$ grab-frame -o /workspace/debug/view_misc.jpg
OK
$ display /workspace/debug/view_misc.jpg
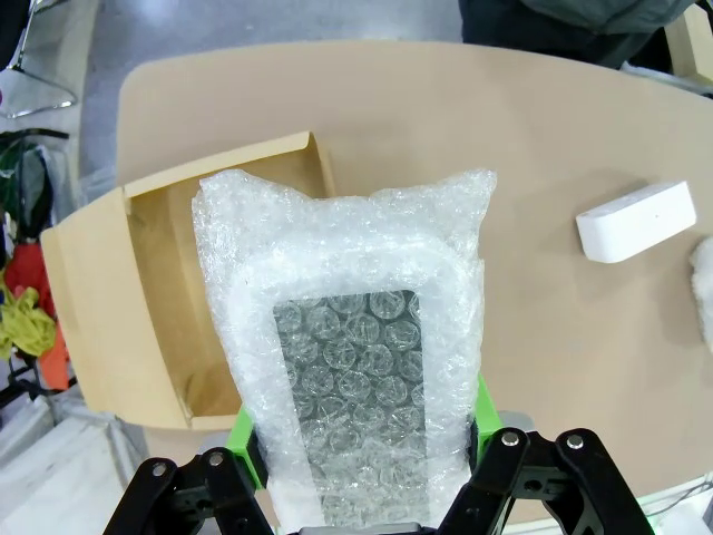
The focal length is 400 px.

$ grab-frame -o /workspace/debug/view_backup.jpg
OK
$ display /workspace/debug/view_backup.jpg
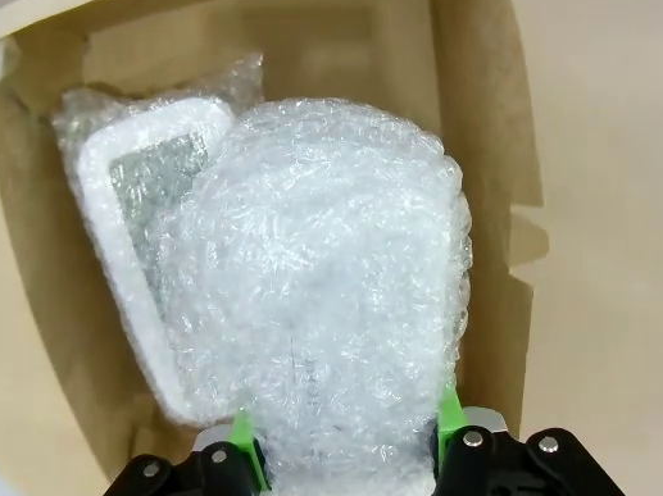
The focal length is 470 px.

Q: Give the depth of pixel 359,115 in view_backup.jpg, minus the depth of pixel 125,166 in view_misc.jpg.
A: -28.0 cm
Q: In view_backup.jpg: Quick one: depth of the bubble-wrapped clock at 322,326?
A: roughly 11.3 cm
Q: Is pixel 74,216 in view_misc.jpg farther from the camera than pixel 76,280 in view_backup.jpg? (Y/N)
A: Y
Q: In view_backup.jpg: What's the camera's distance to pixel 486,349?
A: roughly 19.7 cm
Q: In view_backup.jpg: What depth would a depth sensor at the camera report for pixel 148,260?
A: roughly 17.8 cm
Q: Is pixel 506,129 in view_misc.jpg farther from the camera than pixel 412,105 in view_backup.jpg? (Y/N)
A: Y
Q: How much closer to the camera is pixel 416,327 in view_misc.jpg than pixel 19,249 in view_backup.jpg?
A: 4.7 cm
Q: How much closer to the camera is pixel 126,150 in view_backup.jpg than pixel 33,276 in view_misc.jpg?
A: 97.9 cm
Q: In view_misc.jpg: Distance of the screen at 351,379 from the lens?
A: roughly 10.8 cm
